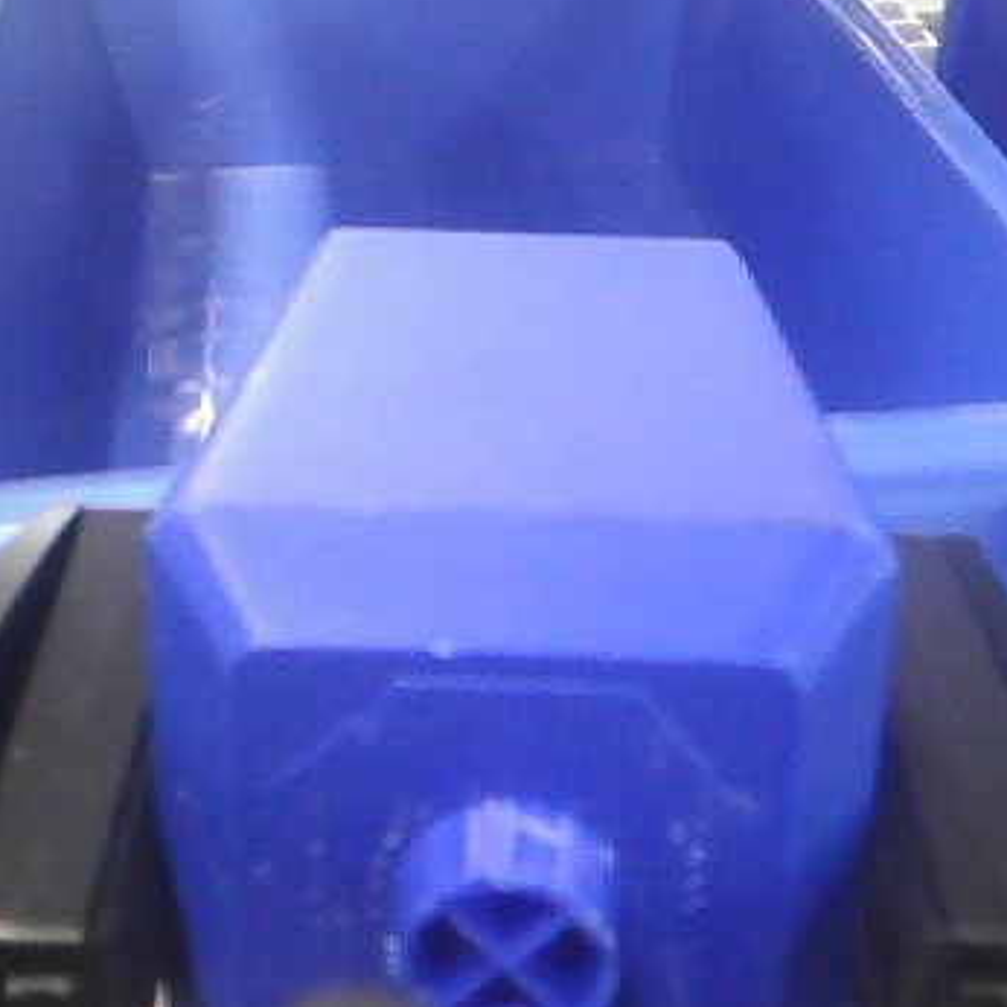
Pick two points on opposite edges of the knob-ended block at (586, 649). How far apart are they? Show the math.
Physical size: about 4.1 cm
Edges: (152, 649), (889, 649)
Size in the image = 889 - 152 = 737 px
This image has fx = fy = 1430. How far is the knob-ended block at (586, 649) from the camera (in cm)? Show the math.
Depth = focal length * physical size / size in the image = 1430 * 4.1 / 737 = 8.0 cm
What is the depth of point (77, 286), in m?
0.598
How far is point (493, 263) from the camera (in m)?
0.119
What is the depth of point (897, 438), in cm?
32.7
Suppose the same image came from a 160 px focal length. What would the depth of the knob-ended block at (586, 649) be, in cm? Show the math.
Depth = focal length * physical size / size in the image = 160 * 4.1 / 737 = 0.9 cm
